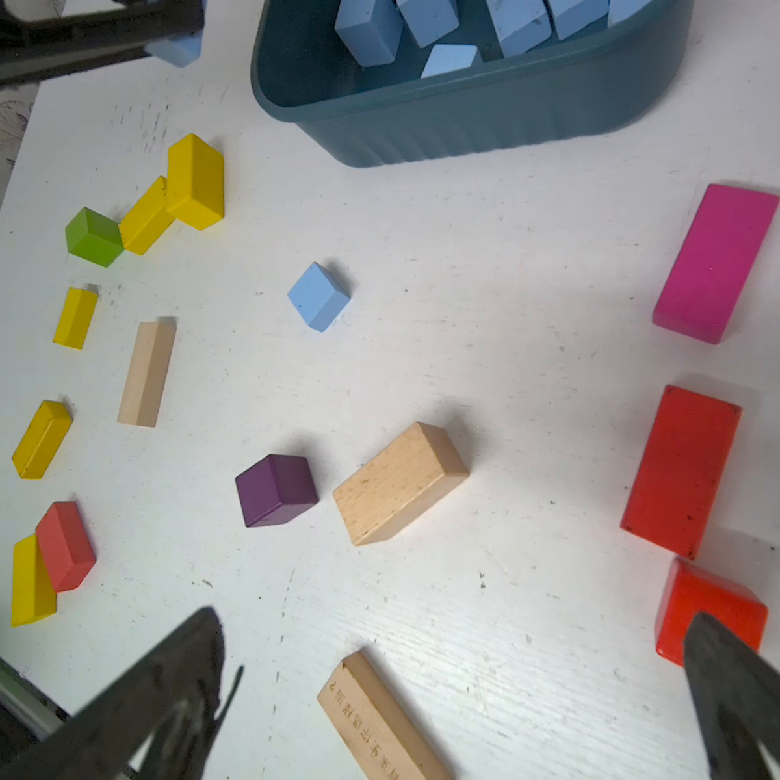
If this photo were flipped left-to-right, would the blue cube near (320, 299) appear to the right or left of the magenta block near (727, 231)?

right

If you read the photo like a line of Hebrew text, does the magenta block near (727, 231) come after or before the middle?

before

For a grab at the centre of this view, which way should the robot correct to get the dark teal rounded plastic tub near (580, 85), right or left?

right

